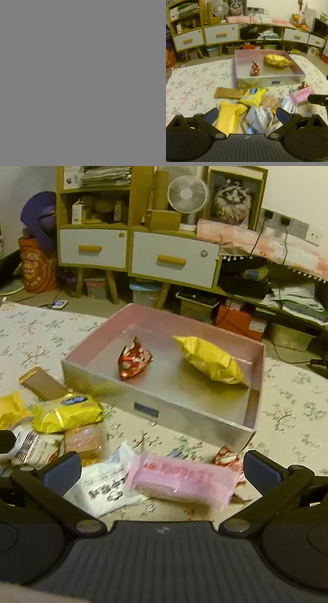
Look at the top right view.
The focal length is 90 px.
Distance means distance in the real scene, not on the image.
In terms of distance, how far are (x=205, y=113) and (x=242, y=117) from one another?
0.11 meters

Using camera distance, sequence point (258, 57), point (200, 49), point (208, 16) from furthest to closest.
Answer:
point (200, 49) → point (208, 16) → point (258, 57)

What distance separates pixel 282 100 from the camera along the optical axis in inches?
9.42

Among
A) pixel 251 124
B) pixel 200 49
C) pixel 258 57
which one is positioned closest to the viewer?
pixel 251 124

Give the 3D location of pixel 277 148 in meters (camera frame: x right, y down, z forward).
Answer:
(0.019, 0.041, 0.044)

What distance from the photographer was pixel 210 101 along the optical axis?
265 millimetres

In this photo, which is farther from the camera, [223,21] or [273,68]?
[223,21]

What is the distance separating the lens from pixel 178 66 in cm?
96.6

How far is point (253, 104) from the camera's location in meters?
0.20

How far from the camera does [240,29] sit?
0.91m

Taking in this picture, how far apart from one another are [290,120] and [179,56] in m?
1.34

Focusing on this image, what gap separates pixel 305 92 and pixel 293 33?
1.12 metres

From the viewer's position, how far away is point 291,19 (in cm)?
109.8

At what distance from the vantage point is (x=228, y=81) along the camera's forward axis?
32.8 centimetres

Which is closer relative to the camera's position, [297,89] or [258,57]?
[297,89]

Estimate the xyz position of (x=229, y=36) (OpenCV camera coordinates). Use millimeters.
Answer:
(-198, -492, 940)

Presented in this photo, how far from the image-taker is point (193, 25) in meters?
0.84

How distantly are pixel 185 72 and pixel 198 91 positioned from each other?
15.5 centimetres

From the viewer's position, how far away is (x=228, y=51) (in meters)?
1.11

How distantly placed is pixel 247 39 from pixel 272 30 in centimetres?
37.4

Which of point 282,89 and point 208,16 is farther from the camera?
point 208,16

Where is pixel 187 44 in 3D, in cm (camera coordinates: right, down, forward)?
(-68.4, -43.2, 85.3)

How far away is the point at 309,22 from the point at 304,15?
17.3 centimetres
